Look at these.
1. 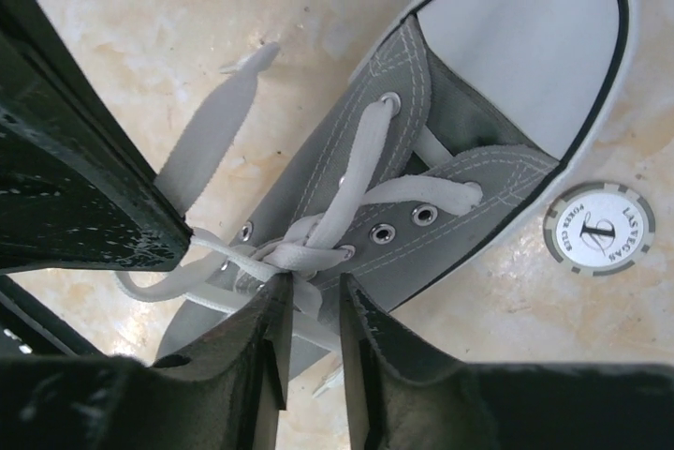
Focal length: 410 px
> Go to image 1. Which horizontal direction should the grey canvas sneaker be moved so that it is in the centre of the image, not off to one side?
Left.
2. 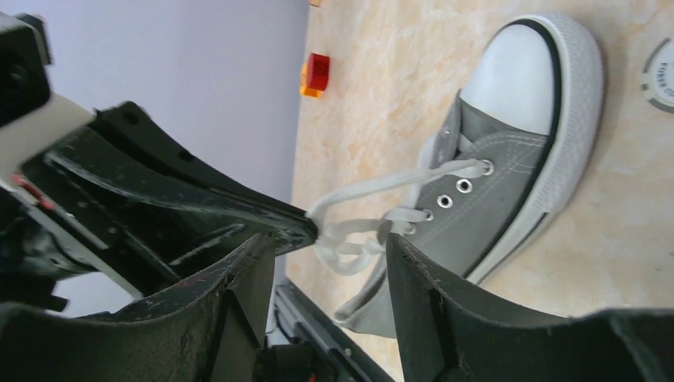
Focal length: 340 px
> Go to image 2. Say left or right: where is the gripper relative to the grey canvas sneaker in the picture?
Left.
